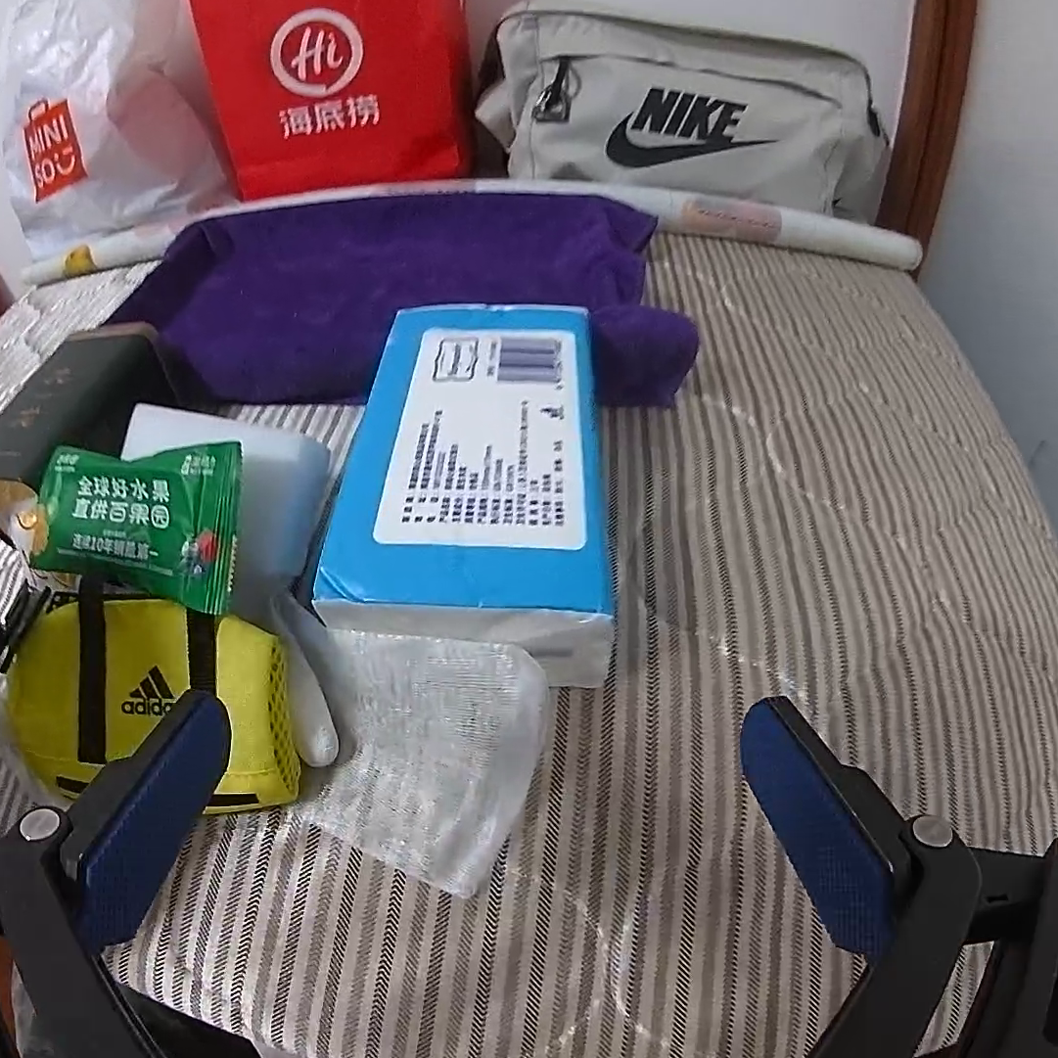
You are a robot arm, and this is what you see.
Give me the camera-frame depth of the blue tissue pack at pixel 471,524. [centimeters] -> 18 centimeters.
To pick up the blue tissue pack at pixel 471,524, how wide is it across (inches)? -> Somewhere near 3 inches.
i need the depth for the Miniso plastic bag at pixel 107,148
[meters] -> Roughly 0.39 meters from the viewpoint.
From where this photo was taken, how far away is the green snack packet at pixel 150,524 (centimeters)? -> Close to 19 centimeters.
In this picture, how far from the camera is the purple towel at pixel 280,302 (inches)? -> 15 inches or so.
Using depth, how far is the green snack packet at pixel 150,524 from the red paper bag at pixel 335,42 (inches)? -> Best guess: 18 inches.
